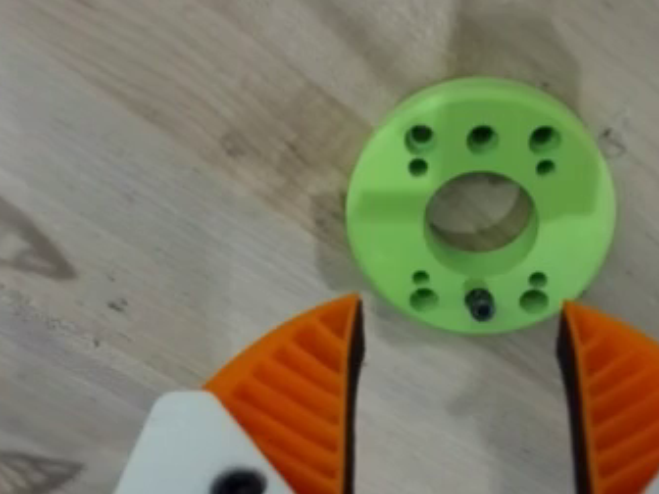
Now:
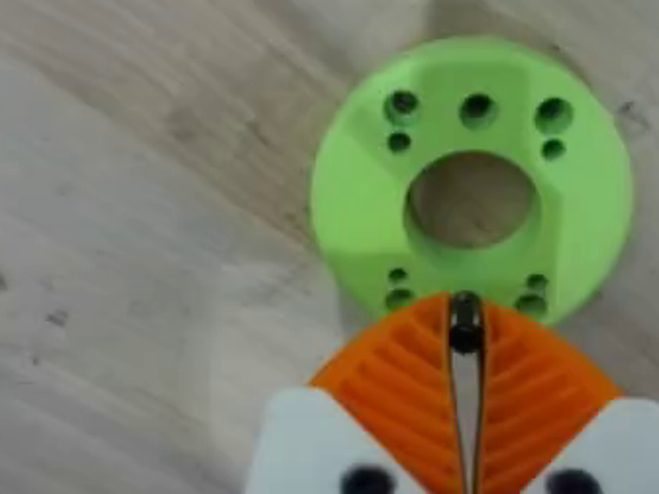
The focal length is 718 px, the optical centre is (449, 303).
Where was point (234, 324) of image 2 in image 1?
[269, 313]
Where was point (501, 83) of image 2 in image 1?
[500, 116]
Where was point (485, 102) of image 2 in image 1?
[488, 132]
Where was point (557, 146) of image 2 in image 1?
[549, 164]
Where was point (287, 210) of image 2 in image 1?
[319, 216]
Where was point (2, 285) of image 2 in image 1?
[73, 276]
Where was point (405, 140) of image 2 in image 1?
[423, 164]
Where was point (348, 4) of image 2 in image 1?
[374, 47]
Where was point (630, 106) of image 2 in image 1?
[609, 133]
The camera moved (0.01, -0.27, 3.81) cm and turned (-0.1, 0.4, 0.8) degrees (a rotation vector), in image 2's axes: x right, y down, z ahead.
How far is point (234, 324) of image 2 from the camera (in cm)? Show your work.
Match in image 1: (269, 313)
Lens distortion: small
Corrected for the turn = (269, 313) rotated by (0.1, -0.4, -0.8) degrees = (264, 314)
Parallax in x = 264 − 234 = 30 px
Pixels from centre = 264 − 449 = -185 px
Depth = (focal length × move right − pixels from centre × move ahead) / parallax = (718 × 0.01 − (-185) × 3.81) / 30 = (7.18 − (-704.85)) / 30 = 712.03 / 30 = 23.7 cm
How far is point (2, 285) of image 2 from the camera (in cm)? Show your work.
Match in image 1: (73, 276)
Lens distortion: small
Corrected for the turn = (73, 276) rotated by (0.1, -0.4, -0.8) degrees = (66, 280)
Parallax in x = 66 − 2 = 64 px
Pixels from centre = 66 − 449 = -383 px
Depth = (focal length × move right − pixels from centre × move ahead) / parallax = (718 × 0.01 − (-383) × 3.81) / 64 = (7.18 − (-1459.23)) / 64 = 1466.41 / 64 = 22.9 cm
